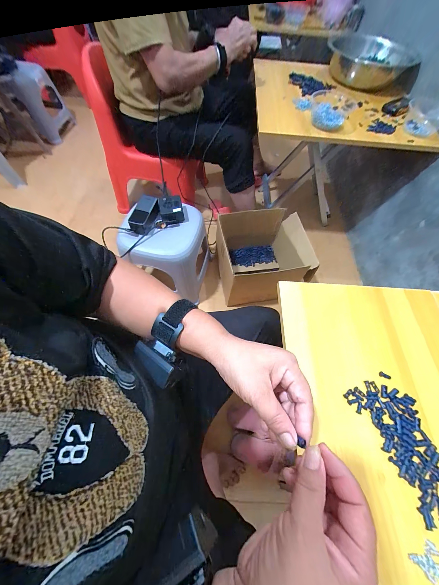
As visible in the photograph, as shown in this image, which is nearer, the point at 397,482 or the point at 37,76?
the point at 397,482

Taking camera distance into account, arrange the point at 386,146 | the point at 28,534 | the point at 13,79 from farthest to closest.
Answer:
the point at 13,79
the point at 386,146
the point at 28,534

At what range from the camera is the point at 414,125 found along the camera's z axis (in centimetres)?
71.5

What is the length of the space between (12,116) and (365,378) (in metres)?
2.062

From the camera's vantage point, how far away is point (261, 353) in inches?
8.91

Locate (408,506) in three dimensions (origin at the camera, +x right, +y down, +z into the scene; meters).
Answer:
(0.233, 0.263, 0.270)

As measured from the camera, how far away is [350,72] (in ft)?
2.785

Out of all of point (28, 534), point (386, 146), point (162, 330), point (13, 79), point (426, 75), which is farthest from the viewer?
point (13, 79)

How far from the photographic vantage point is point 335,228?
46.31 inches

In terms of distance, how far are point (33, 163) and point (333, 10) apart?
190.2 cm

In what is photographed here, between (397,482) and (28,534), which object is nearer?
(28,534)

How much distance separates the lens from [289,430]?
0.670 ft

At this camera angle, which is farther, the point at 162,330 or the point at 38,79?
the point at 38,79

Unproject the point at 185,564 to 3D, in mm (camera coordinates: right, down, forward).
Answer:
(-26, 205, 165)

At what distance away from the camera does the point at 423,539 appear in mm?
256

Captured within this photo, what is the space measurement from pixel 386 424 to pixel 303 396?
19.9 cm

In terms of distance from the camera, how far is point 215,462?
0.615 m

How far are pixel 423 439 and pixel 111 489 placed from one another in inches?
15.42

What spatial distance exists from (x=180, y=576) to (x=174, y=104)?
94.9 centimetres

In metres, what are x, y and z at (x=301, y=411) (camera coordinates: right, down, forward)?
(0.079, 0.116, 0.213)

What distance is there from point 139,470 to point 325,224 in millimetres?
1300

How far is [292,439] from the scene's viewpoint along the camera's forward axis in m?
0.203

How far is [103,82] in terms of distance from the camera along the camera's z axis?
0.807 m
